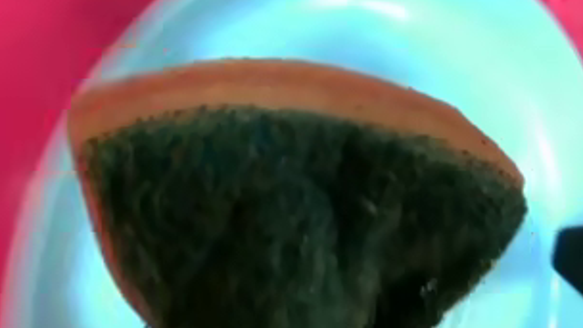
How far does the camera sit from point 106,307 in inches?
5.75

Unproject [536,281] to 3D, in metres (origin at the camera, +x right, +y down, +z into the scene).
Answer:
(0.080, 0.038, 0.203)

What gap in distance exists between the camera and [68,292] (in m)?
0.142

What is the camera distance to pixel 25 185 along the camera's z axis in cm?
13.8

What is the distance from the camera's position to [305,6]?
0.159 m

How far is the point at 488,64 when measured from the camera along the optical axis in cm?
18.7

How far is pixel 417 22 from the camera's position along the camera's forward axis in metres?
0.175

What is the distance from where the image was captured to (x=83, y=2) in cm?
13.8

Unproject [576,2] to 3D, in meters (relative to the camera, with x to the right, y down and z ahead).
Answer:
(0.094, -0.053, 0.203)

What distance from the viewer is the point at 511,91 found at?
19.1 centimetres

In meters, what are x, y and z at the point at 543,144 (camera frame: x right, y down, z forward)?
(0.080, -0.006, 0.198)

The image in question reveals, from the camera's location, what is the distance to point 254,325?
69 mm
